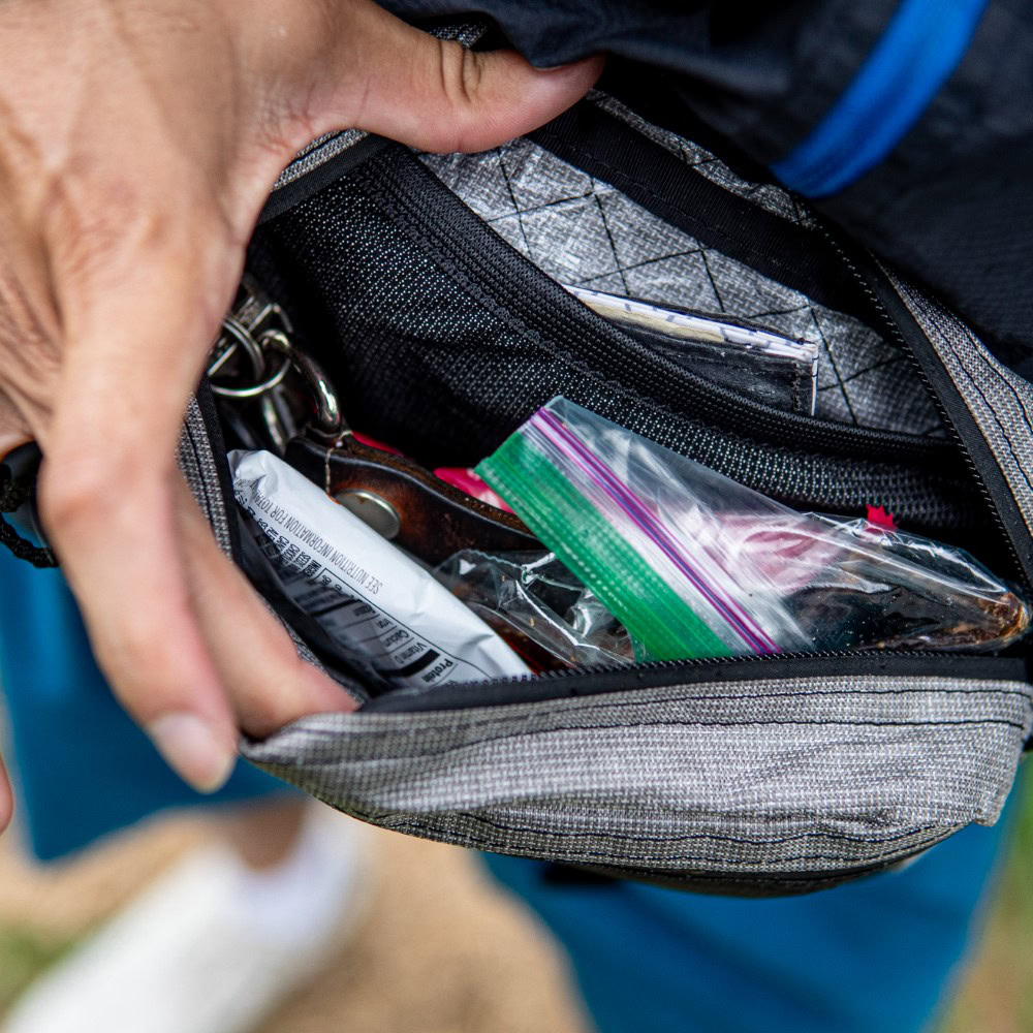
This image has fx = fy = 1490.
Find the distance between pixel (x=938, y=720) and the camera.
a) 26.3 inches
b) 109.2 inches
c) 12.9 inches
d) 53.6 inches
c

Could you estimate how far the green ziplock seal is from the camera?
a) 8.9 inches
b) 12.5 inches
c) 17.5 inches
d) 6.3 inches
b

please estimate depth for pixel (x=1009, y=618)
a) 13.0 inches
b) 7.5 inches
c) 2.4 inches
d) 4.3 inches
a

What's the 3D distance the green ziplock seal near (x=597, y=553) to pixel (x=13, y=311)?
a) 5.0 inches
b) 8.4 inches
a

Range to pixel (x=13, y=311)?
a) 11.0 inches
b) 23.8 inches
a

